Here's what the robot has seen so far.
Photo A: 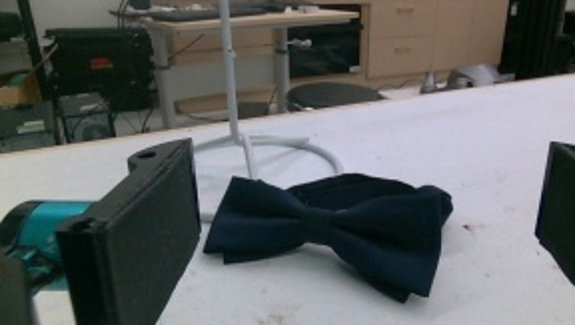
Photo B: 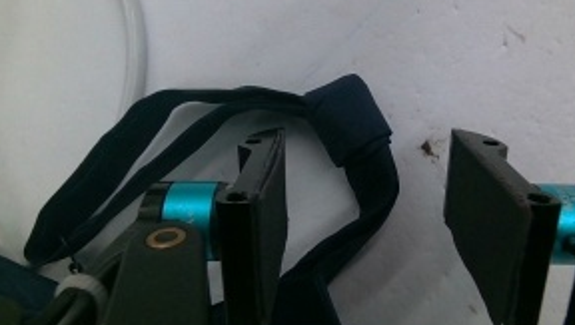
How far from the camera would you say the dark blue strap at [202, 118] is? 0.12 m
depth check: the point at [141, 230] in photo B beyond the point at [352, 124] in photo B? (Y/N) N
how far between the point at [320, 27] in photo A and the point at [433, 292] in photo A 2.82 m
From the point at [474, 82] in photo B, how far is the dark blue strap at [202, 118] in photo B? 0.08 m
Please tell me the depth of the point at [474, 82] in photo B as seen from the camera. 0.12 m
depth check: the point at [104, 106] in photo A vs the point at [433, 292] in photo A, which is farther the point at [104, 106] in photo A
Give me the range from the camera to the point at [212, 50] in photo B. 0.14 m
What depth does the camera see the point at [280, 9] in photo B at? 0.13 m
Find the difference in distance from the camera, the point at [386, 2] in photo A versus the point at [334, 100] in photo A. 1.51 m
